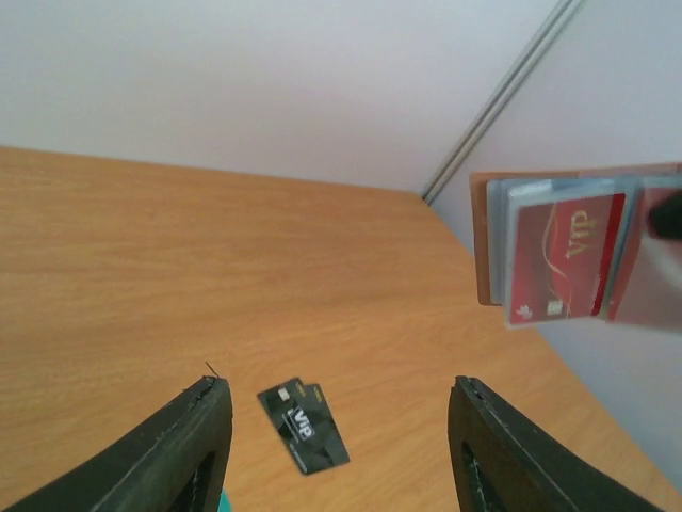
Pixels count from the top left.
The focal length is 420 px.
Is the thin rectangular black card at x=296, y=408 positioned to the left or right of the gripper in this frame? left
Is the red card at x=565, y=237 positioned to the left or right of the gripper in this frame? right
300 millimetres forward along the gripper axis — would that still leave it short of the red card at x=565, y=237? no
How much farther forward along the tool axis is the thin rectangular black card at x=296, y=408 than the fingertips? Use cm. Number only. 23.0
